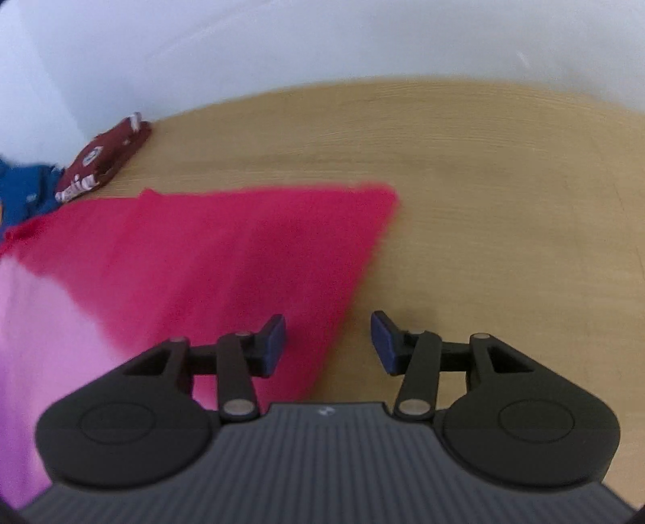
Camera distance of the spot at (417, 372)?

7.7 centimetres

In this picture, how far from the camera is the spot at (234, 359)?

8.2 centimetres

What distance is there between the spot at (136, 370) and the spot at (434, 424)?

8.0 centimetres

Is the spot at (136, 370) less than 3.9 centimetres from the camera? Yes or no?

no

